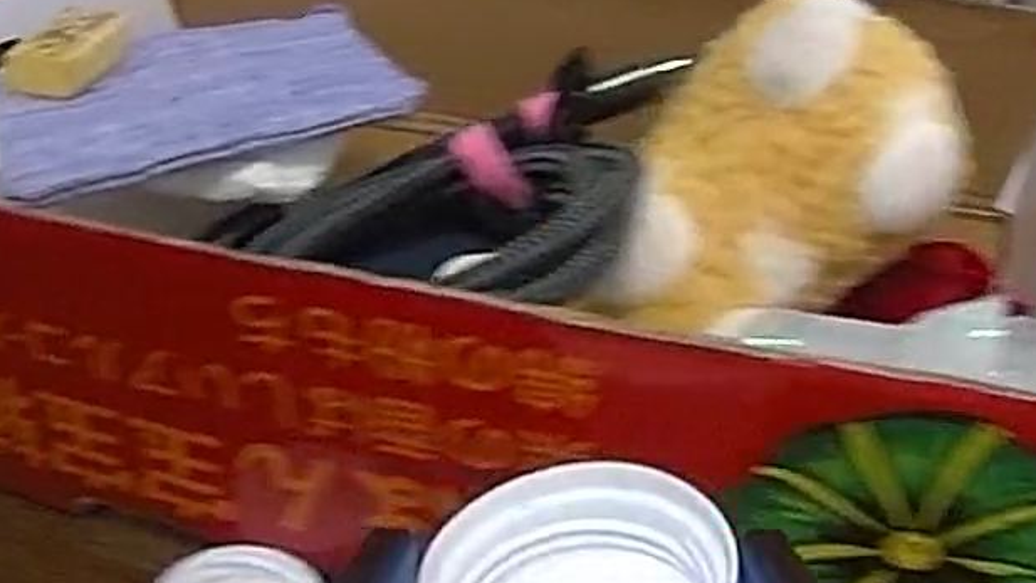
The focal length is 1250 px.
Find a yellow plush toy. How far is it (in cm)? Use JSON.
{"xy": [813, 138], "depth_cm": 23.9}
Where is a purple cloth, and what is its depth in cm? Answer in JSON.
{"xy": [244, 86], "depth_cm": 28.6}
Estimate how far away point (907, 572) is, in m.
0.18
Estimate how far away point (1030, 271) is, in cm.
31.8
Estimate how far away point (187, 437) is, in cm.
21.0
